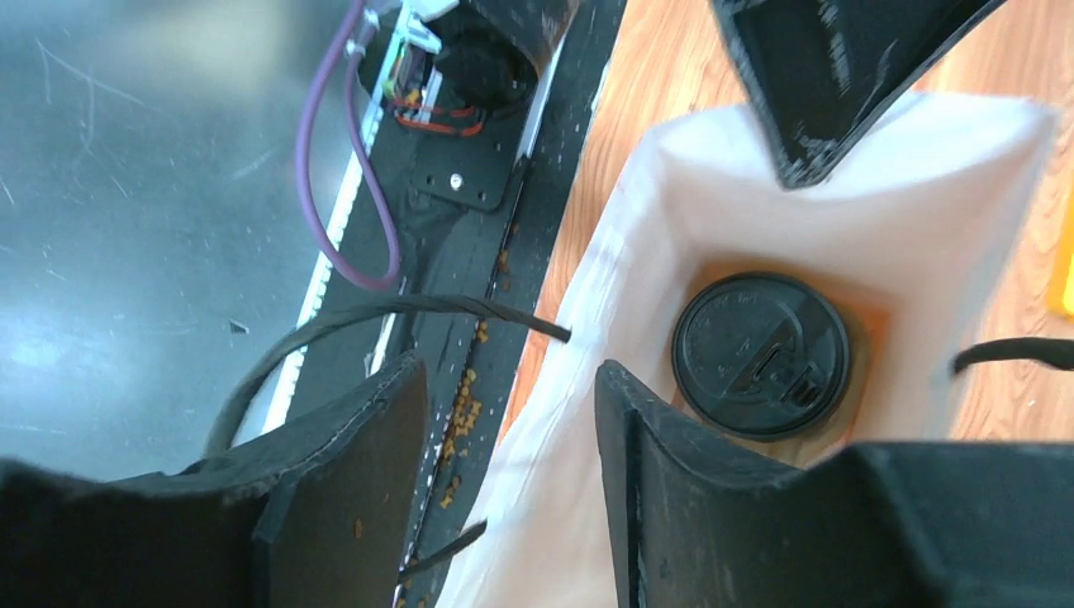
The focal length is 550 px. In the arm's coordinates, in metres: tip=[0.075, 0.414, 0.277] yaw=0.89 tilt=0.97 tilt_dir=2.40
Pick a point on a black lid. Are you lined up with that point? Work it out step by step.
Black lid: pixel (763, 341)
Spot straight below the gripper: (500, 356)
Gap right in the picture ≈ 0.135 m
Gap up in the picture ≈ 0.008 m
Picture right, in the arm's axes = (cos(yaw), sin(yaw)) = (cos(0.89), sin(0.89)) = (0.629, 0.777)
Picture up, in the arm's axes = (-sin(yaw), cos(yaw)) = (-0.777, 0.629)
Move = gap right × picture right + gap up × picture up = 0.135 × (0.629, 0.777) + 0.008 × (-0.777, 0.629) = (0.079, 0.110) m
Goal = tip + move = (0.075, 0.414) + (0.079, 0.110) = (0.154, 0.524) m
Distance to move = √(0.079² + 0.110²) = 0.135 m
Lined up (within 0.02 m)? 0.135 ≥ 0.02, so no
